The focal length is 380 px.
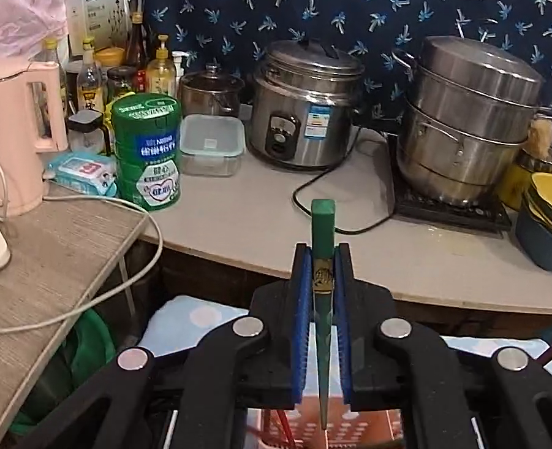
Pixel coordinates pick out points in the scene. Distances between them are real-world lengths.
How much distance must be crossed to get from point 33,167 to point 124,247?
22.3cm

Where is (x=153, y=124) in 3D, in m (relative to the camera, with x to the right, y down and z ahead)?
(-0.203, -0.156, 0.578)

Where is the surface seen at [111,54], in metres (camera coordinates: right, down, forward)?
(-0.461, -0.431, 0.875)

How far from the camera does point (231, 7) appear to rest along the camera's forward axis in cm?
93.3

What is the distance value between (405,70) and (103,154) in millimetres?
817

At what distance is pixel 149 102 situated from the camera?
0.612 meters

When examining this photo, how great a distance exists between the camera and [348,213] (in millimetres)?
760

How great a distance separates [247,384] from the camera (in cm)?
7.3

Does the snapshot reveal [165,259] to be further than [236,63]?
No

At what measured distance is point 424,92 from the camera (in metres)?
0.668

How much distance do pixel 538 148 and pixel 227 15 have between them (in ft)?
3.010

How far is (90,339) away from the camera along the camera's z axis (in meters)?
0.688

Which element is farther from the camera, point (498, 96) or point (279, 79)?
point (279, 79)

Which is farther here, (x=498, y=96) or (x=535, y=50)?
(x=535, y=50)

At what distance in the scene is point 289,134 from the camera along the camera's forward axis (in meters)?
0.786

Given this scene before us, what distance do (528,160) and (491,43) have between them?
345 millimetres

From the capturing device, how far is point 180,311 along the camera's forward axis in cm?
57.1
